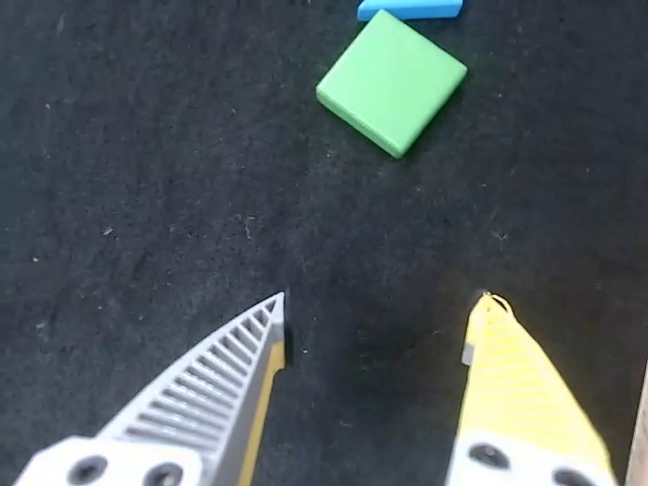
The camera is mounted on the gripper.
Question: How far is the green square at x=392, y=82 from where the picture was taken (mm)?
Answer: 150

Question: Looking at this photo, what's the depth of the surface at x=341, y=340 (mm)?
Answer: 148

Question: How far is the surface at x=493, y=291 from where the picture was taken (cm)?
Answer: 15

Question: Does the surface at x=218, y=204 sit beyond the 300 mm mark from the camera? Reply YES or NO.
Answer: NO.

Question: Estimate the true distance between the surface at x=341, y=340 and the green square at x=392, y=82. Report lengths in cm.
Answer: 9

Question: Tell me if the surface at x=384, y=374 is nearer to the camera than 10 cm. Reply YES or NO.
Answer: NO.

